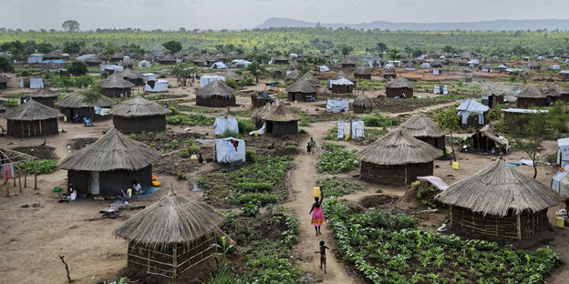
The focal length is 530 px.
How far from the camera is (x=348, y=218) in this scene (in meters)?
18.3

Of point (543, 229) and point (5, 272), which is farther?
point (543, 229)

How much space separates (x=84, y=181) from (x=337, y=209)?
1057 cm

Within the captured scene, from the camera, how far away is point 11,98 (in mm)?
49719

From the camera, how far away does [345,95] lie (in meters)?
56.3

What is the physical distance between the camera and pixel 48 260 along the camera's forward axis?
1524 cm

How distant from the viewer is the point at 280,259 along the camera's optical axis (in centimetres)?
1478

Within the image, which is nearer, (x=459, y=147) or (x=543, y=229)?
(x=543, y=229)

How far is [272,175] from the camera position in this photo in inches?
961

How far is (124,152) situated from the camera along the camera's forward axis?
21938mm

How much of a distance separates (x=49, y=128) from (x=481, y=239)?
28036 mm

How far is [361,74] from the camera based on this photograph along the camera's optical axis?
240ft

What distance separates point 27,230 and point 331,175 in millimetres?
13155

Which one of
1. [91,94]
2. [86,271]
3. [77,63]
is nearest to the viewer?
[86,271]

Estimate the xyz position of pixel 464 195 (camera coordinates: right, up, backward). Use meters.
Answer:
(5.90, -1.75, -17.22)

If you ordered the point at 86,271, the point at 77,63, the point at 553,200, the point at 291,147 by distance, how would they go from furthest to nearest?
1. the point at 77,63
2. the point at 291,147
3. the point at 553,200
4. the point at 86,271

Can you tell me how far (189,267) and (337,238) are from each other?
4.95m

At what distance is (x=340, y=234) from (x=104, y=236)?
7.68m

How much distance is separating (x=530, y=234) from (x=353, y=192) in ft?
23.9

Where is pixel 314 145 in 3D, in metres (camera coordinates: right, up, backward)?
(1.67, -0.18, -29.69)

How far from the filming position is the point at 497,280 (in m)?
13.7

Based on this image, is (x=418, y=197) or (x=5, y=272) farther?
(x=418, y=197)

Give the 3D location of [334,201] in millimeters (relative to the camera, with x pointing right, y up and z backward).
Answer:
(1842, -2213, -19469)
